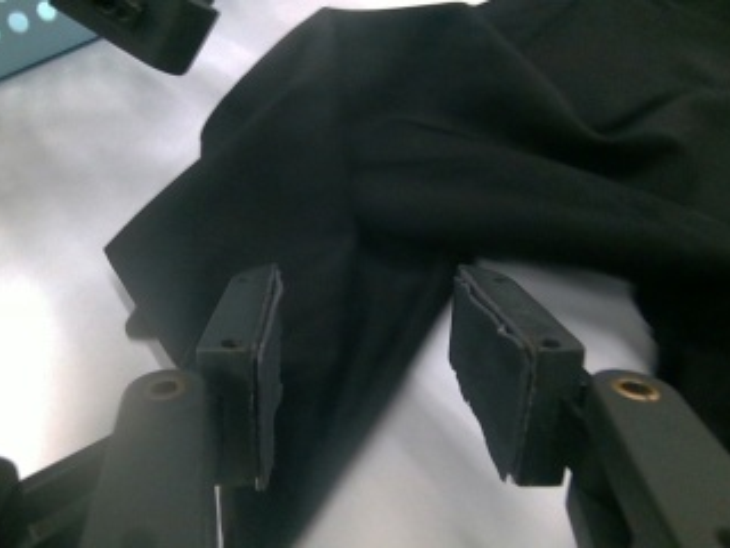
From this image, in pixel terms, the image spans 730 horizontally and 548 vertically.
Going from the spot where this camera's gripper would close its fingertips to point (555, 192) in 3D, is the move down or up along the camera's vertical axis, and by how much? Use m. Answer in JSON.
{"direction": "up", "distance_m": 0.032}

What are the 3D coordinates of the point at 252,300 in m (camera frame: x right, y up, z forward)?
(-0.020, -0.005, 0.086)

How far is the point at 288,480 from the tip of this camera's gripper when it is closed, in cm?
3.9

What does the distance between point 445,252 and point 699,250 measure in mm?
61

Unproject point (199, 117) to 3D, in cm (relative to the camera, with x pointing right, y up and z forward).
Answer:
(-7.4, 7.0, 21.5)

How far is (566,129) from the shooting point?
0.569 feet

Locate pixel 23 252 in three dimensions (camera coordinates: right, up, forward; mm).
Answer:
(-129, 8, 176)

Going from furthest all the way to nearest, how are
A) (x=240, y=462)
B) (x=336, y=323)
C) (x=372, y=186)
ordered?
1. (x=372, y=186)
2. (x=336, y=323)
3. (x=240, y=462)

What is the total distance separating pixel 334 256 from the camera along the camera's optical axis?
149 mm

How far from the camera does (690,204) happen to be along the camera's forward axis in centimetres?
15.5

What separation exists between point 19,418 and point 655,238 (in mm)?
177

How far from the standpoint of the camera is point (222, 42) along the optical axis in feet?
0.824

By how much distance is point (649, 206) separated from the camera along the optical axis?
132mm

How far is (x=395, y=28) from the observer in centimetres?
19.7

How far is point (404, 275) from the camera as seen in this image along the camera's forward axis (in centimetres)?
14.6

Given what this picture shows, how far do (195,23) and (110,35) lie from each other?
0.077 ft

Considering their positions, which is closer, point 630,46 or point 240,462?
point 240,462

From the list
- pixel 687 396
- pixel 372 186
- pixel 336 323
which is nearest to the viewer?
pixel 687 396

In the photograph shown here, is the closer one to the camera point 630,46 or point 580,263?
point 580,263

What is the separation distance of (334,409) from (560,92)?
0.492ft

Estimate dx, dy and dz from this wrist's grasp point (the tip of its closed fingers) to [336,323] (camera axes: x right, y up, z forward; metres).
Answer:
(-0.007, -0.004, 0.018)

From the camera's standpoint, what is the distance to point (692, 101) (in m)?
0.183

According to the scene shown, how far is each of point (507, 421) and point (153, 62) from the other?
13.1 cm

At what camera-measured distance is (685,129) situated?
0.577 feet

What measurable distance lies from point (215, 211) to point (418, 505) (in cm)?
10.9

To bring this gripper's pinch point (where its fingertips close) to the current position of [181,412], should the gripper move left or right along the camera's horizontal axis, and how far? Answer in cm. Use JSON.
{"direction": "left", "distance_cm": 2.3}

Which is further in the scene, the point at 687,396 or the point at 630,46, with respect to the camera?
the point at 630,46
